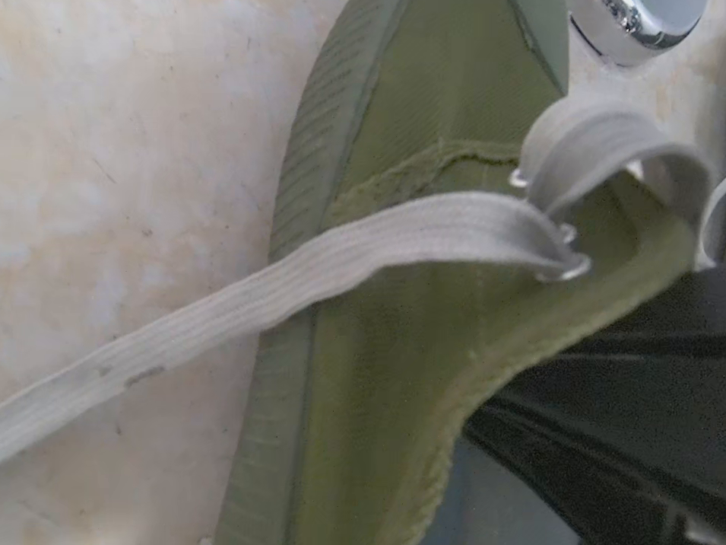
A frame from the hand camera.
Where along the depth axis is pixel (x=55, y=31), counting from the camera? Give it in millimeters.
approx. 124mm
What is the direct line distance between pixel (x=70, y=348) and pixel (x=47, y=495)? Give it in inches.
approx. 1.3in
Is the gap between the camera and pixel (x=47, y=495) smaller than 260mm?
yep
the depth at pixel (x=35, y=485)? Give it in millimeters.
approx. 105mm
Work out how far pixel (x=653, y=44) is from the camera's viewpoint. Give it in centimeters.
approx. 29.4cm
